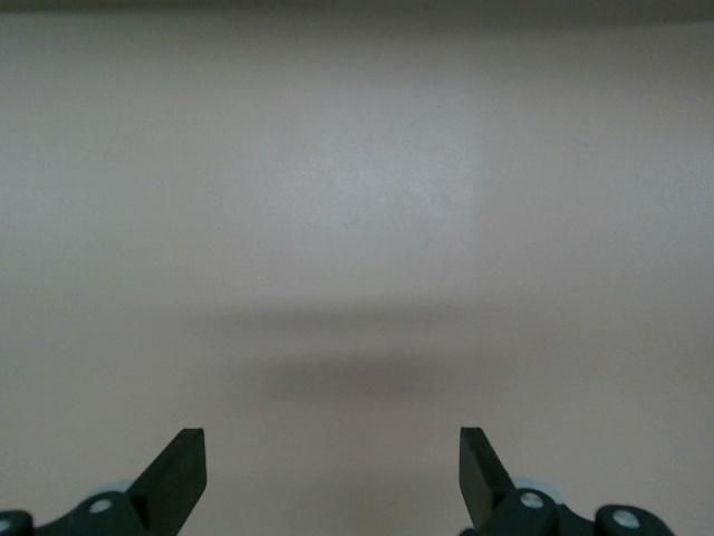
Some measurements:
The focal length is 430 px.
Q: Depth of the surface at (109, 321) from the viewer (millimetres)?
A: 553
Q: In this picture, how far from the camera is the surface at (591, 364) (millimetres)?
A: 558
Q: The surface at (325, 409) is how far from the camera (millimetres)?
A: 563
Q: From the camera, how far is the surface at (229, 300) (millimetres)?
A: 551
